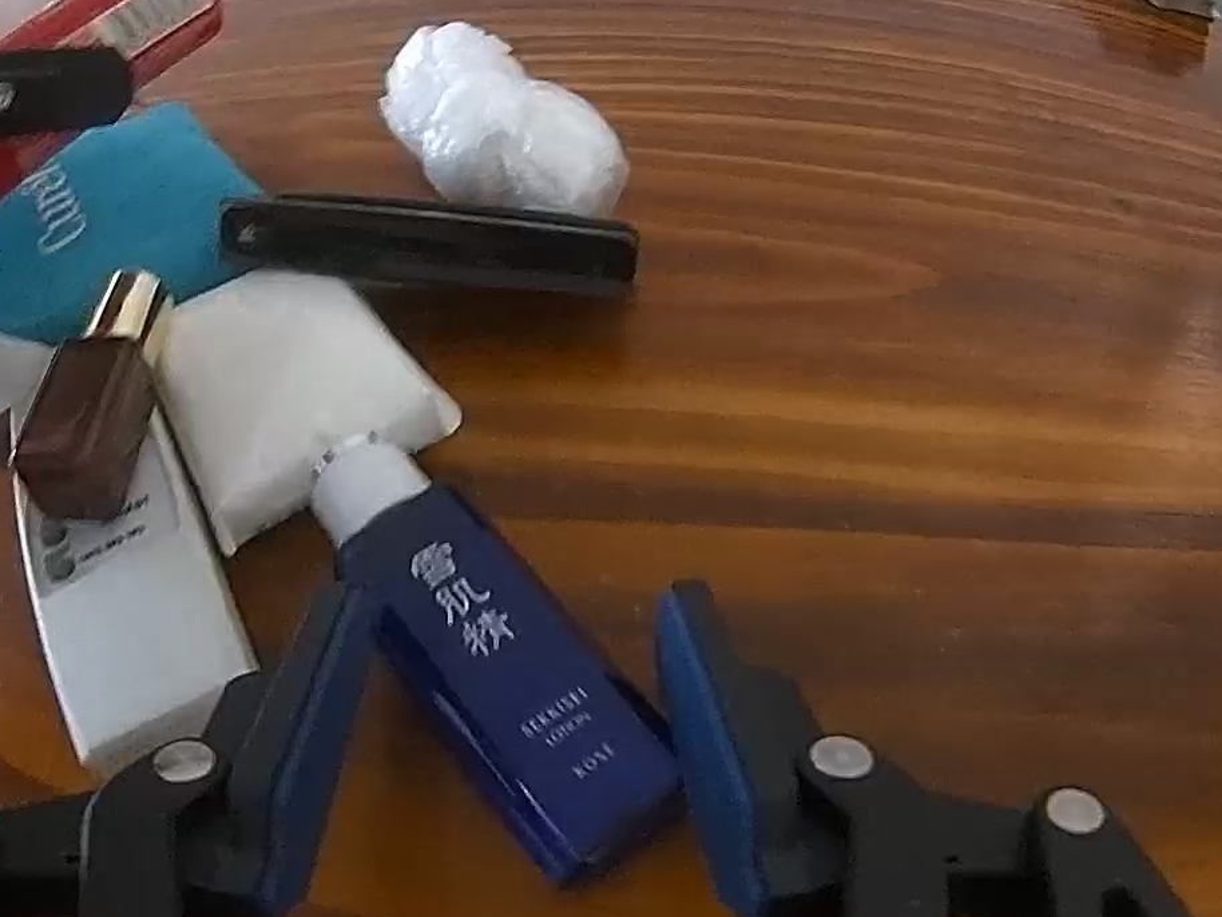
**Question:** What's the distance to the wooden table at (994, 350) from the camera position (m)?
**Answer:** 0.173

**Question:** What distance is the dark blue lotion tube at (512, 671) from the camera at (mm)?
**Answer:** 117

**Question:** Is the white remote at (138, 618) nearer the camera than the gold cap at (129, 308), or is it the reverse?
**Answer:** white remote

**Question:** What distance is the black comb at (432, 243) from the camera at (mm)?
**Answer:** 185

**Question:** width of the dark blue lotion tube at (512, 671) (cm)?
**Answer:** 2.6

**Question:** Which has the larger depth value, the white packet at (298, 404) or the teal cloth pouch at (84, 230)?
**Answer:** teal cloth pouch

